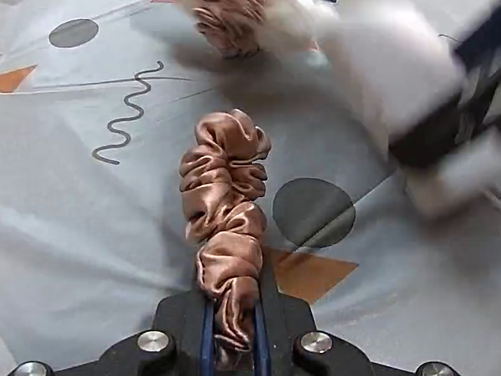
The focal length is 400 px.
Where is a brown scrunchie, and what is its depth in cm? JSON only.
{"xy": [223, 177], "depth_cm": 12.0}
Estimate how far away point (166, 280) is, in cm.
12.6
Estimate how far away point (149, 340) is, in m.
0.075
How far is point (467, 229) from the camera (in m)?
0.139
